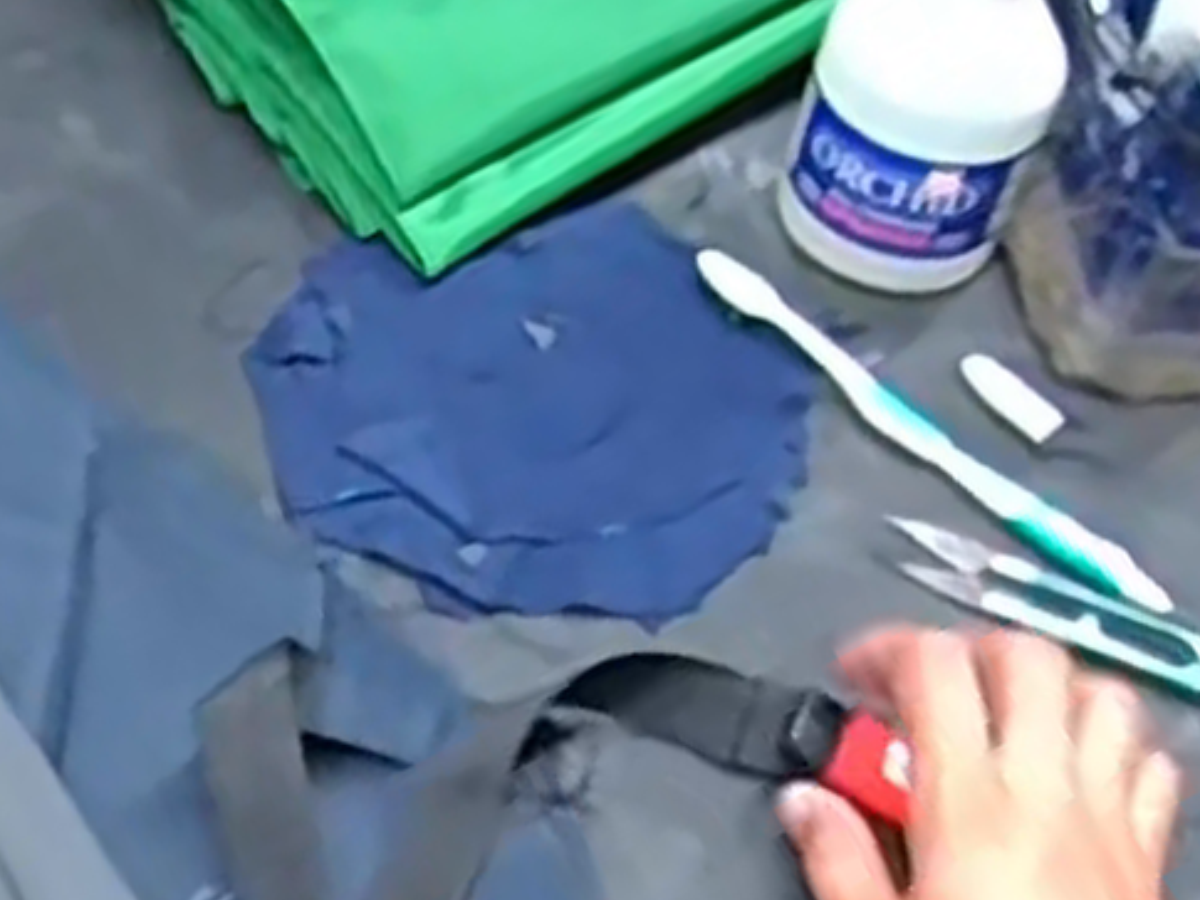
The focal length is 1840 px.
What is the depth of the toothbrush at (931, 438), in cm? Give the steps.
Opposite edges: (694, 258), (1167, 613)
Real size parallel to the image plane ≈ 19.1 cm
Size in the image = sqrt((1167 - 694)^2 + (613 - 258)^2) = 591 px
Depth = focal length * real size / size in the image = 1840 * 19.1 / 591 = 59.5 cm
